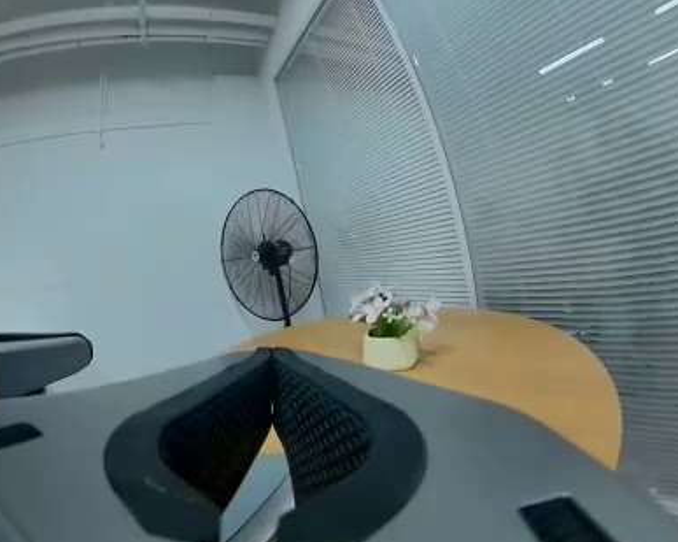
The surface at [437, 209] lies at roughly 39.3 inches from the camera.
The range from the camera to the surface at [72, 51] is 37.4 inches.
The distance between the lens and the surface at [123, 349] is 53.1 inches.
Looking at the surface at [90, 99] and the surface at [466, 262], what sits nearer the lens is the surface at [466, 262].
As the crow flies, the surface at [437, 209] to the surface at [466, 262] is 8.7 inches.
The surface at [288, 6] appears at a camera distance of 49.4 inches.
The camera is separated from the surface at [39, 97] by 34.3 inches.
